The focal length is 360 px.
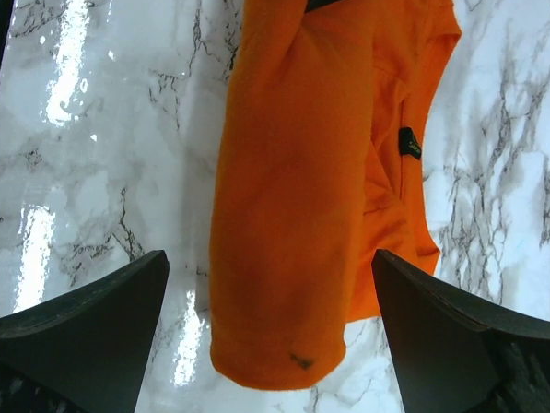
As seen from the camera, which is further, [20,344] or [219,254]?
[219,254]

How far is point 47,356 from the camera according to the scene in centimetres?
7.5

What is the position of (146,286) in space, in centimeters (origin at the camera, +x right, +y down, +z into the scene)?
(-4.5, 2.8, 12.7)

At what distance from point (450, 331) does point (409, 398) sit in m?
0.040

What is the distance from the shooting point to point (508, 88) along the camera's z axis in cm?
26.2

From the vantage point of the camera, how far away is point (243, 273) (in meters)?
0.150

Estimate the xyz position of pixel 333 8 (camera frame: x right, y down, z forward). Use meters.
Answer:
(0.026, -0.085, 0.156)

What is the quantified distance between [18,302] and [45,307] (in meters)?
0.108

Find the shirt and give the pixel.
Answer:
(290, 218)

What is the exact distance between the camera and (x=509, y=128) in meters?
0.266

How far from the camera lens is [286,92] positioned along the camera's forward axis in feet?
0.465

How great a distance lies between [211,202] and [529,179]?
24.9cm

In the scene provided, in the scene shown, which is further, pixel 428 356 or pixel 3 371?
pixel 428 356

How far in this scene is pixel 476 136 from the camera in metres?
0.256

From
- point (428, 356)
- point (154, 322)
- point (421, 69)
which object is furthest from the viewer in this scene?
point (421, 69)

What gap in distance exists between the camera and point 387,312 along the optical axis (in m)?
0.131

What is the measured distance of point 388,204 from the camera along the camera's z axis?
22.3cm

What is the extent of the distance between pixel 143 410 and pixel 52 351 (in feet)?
0.484
